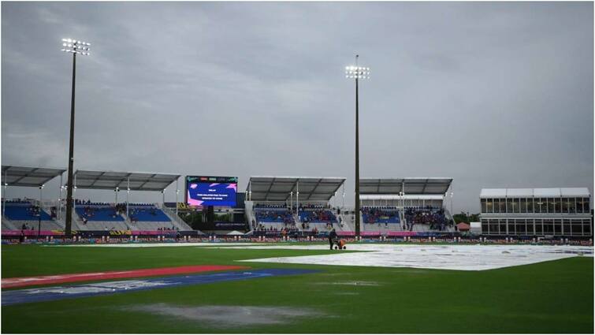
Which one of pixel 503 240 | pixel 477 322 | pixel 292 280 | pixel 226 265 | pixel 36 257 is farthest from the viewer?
pixel 503 240

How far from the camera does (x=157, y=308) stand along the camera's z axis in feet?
37.0

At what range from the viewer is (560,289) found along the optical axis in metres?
14.8

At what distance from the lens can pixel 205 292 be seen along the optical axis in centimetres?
1397

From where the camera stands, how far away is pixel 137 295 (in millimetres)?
13414

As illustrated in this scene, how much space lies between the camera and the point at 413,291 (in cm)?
1430

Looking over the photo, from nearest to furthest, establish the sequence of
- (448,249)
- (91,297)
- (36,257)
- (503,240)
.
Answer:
(91,297) < (36,257) < (448,249) < (503,240)

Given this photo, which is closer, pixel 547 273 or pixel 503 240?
pixel 547 273

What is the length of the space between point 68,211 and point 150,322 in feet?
166

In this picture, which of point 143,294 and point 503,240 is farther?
point 503,240

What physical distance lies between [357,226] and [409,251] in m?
27.0

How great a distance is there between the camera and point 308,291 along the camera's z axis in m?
14.3

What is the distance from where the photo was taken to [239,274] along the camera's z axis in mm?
19359

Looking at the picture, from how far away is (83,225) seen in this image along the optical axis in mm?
75188

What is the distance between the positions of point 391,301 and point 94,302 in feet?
20.4

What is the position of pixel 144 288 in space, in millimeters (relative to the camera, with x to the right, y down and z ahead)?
(-3894, 3091, 14766)

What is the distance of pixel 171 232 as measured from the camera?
238 feet

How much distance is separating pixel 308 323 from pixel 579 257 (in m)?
27.1

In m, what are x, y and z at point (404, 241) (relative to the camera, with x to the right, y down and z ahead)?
(12.80, 8.85, 69.25)

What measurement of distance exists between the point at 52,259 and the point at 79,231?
41.5 meters

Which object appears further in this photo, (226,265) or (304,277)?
(226,265)

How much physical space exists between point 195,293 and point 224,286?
1740 millimetres

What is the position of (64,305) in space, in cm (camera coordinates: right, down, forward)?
(-468, 277, 1162)
